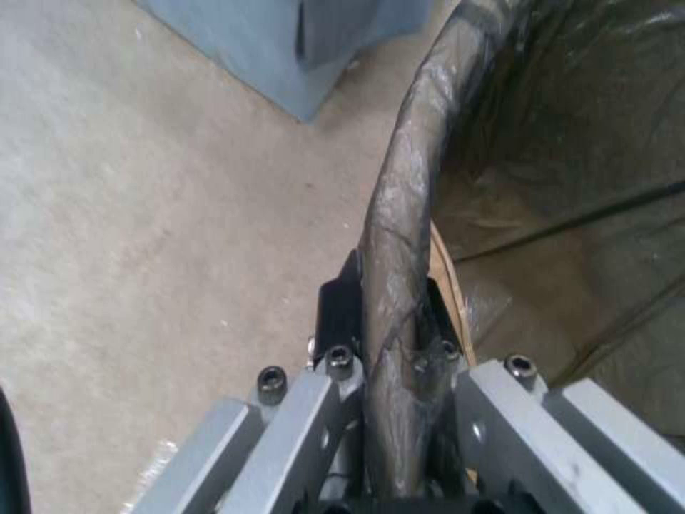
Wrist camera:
range offset the spot at 264,73 behind the spot at 56,349 ... 93 millimeters
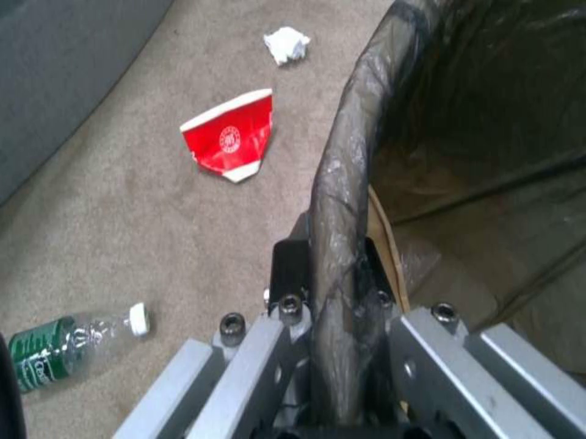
range offset the spot at 279,39 behind the spot at 11,116 ... 224 millimeters
